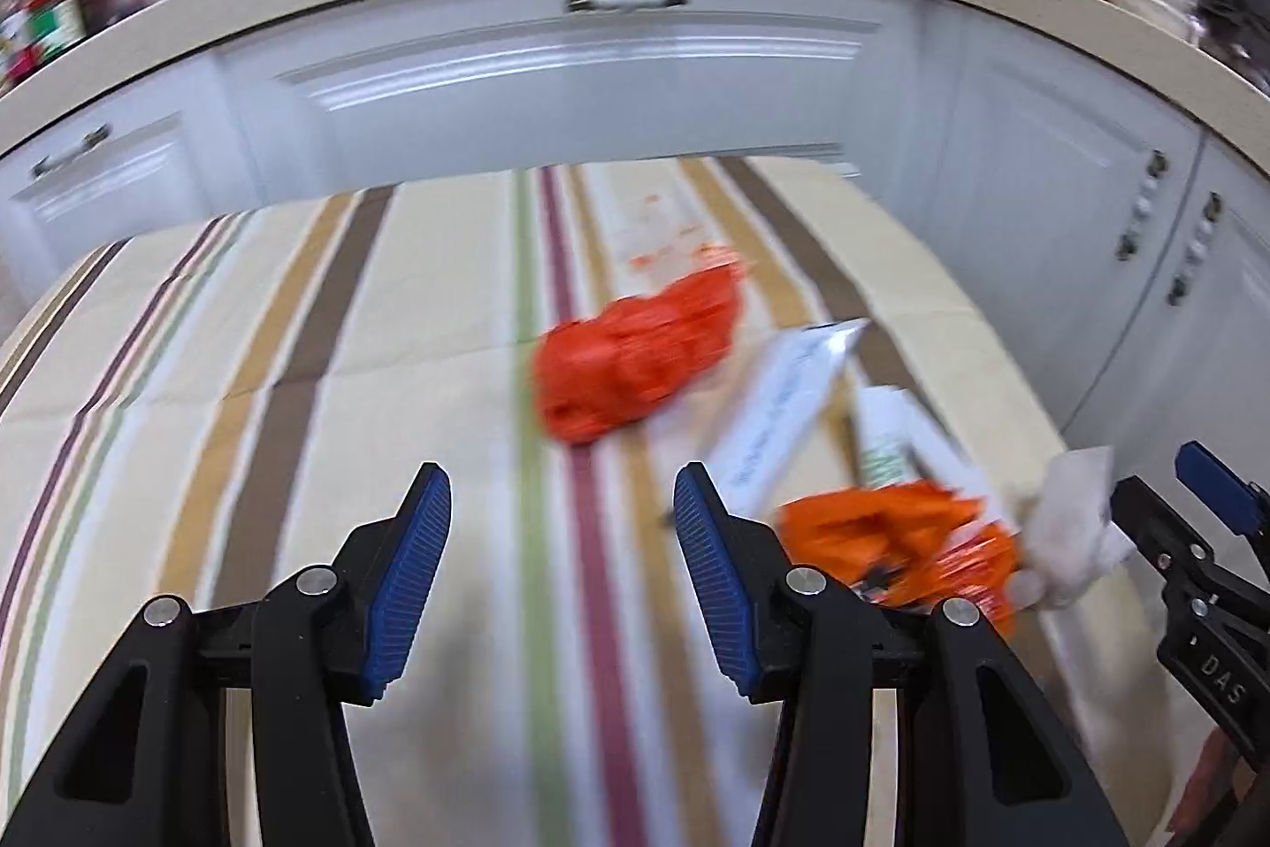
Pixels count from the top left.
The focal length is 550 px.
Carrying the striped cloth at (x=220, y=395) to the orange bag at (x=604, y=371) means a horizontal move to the right in the frame.
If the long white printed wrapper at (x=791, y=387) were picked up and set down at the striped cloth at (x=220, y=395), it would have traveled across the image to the left.
